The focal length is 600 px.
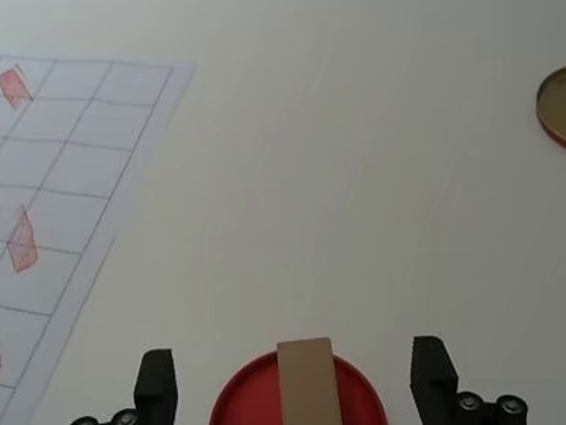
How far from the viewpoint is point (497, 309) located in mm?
237

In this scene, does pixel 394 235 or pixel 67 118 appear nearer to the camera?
pixel 394 235

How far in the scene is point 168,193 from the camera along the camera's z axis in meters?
0.288

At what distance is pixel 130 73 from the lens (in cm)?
34.1

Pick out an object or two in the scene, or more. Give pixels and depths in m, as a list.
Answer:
- stamp (310, 415): 0.181 m
- tabletop (400, 149): 0.290 m
- paper (68, 136): 0.317 m

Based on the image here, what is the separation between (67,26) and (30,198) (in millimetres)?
137

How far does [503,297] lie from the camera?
0.240 m

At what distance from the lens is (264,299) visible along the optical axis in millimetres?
251

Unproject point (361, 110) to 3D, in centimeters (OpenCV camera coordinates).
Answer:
(4.0, -5.2, 30.6)

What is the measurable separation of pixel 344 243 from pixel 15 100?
21.1 centimetres

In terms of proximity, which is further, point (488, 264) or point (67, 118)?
point (67, 118)

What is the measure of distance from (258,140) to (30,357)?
5.73 inches

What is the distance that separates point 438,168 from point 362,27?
109 millimetres

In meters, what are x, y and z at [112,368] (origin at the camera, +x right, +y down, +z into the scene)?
(-0.069, 0.063, 0.239)

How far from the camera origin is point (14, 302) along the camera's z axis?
0.262 meters

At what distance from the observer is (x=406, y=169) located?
283 mm

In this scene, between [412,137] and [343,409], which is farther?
[412,137]

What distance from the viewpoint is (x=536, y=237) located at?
0.834 ft
